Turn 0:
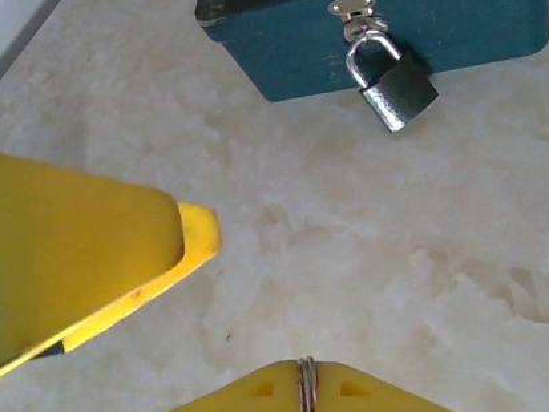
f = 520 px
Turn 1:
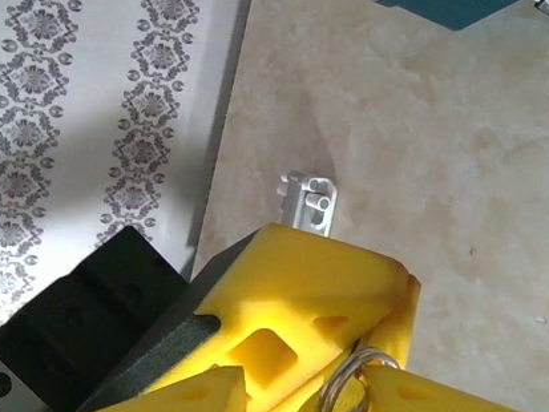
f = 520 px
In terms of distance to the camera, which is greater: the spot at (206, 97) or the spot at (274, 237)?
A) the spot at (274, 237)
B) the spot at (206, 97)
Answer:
B) the spot at (206, 97)
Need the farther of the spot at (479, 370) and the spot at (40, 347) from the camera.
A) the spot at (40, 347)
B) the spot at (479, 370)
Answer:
B) the spot at (479, 370)
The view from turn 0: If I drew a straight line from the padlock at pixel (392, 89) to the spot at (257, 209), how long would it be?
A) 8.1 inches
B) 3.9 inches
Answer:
B) 3.9 inches
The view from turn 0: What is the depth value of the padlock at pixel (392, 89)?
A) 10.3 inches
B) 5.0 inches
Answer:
A) 10.3 inches
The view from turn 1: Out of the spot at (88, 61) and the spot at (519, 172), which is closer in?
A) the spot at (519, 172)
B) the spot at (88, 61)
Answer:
A) the spot at (519, 172)
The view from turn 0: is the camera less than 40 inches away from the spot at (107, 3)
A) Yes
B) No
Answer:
A) Yes
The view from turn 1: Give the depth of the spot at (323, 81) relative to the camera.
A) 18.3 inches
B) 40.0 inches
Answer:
A) 18.3 inches
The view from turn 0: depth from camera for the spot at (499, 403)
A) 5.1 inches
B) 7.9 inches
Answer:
B) 7.9 inches
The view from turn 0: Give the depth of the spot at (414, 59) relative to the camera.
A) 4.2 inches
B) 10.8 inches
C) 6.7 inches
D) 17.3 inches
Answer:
B) 10.8 inches
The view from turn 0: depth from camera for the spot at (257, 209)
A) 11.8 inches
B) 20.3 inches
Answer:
A) 11.8 inches
